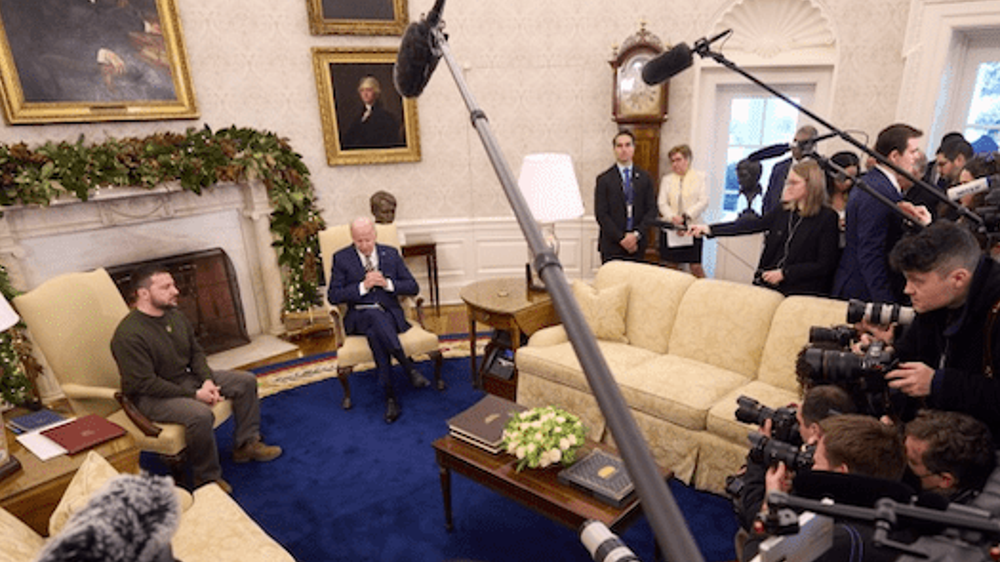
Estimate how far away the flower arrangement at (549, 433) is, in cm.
297.7
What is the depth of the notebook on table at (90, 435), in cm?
285.9
